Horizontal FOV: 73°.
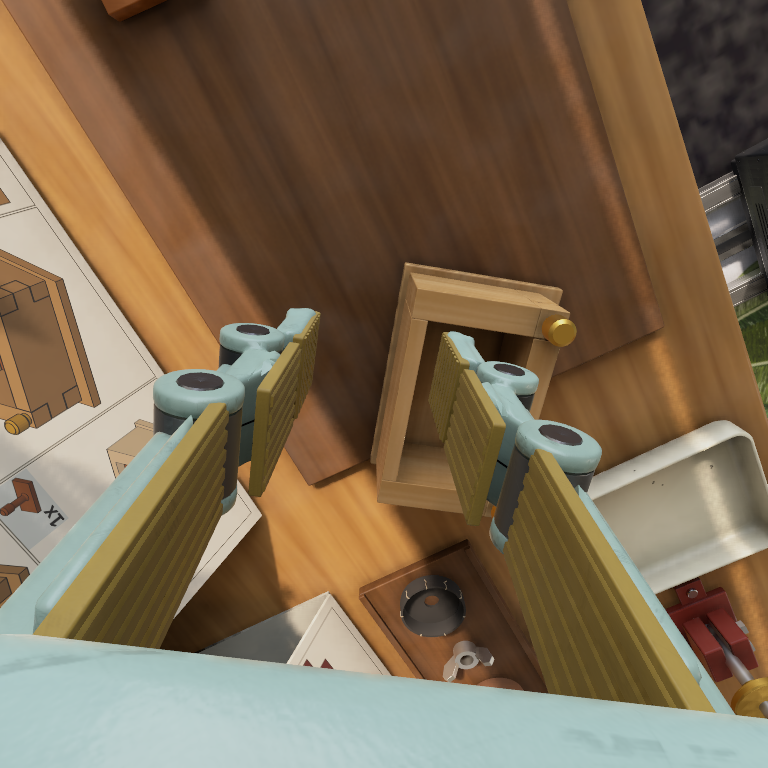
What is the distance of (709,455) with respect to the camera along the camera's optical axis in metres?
0.427

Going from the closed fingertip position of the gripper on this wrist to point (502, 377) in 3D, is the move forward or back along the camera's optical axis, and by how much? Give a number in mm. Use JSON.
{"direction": "back", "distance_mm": 31}

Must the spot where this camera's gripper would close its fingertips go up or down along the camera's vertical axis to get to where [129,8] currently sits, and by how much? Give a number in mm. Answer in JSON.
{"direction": "up", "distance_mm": 212}

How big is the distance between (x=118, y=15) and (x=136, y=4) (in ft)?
0.044

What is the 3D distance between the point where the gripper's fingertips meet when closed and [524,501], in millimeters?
90

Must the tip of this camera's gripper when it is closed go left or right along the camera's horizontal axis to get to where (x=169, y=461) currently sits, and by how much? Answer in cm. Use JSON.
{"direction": "left", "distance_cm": 3.5}

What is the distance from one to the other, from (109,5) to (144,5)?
1.9cm

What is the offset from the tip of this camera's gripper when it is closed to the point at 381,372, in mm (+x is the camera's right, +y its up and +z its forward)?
(1, 6, 188)

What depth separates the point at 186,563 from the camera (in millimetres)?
101

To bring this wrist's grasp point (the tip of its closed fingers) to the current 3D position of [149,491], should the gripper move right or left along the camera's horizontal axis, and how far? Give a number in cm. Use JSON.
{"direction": "left", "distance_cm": 3.5}

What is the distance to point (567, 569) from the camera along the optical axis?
9.6cm

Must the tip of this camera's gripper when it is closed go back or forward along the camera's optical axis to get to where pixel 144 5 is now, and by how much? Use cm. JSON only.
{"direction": "forward", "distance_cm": 9.9}

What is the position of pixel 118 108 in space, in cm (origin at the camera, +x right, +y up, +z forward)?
(-16.6, 17.2, 32.3)

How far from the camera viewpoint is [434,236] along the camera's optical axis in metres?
0.354

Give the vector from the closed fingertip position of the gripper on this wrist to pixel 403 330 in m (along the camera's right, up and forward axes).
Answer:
(0.016, 0.032, 0.138)

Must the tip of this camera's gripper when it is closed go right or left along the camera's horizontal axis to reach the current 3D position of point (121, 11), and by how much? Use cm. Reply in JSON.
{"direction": "left", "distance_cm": 14.7}

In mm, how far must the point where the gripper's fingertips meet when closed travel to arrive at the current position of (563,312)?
155

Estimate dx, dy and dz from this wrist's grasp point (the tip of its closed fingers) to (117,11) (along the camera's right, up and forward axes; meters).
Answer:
(-0.148, 0.209, 0.094)

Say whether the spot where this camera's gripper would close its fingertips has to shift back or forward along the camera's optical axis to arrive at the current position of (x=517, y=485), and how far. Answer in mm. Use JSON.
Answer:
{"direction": "back", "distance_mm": 70}
